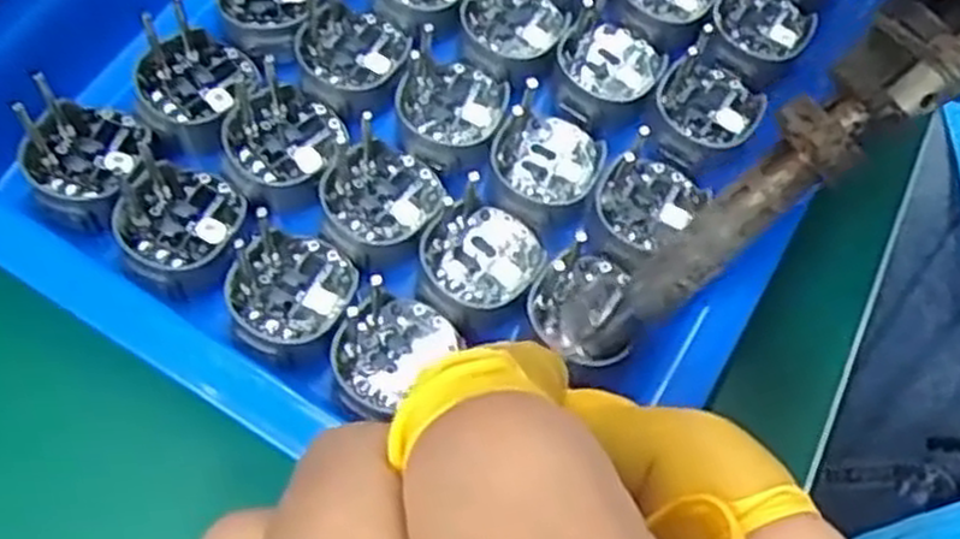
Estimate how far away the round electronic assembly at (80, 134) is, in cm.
21.2
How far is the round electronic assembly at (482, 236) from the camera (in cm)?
21.5
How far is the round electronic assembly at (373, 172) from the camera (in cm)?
21.8
